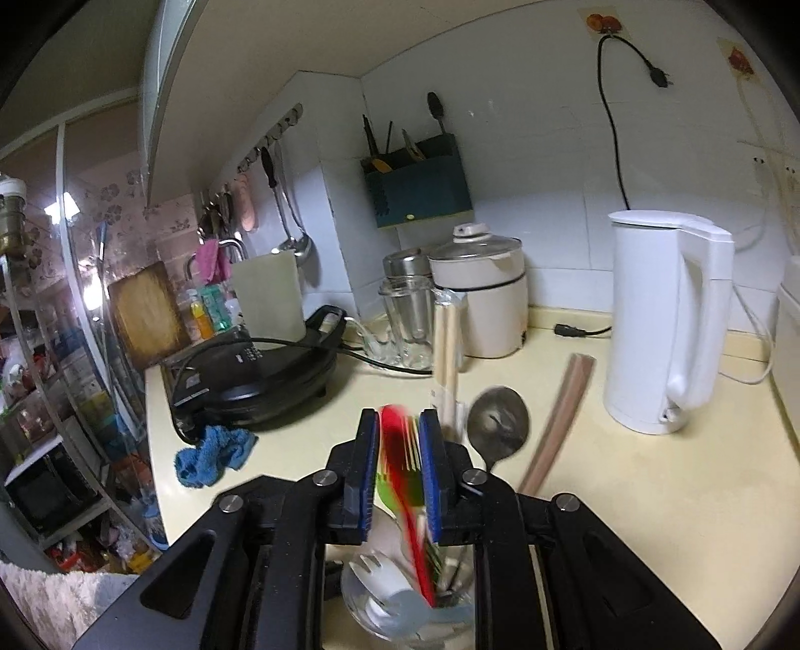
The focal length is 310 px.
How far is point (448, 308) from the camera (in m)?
0.131
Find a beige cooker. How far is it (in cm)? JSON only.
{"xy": [480, 300], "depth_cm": 46.7}
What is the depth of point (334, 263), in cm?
66.1
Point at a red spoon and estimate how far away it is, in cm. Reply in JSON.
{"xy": [393, 443], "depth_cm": 13.3}
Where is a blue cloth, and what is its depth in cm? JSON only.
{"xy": [210, 455], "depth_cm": 36.1}
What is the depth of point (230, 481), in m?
0.349
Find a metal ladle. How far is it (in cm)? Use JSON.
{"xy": [498, 425], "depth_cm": 11.7}
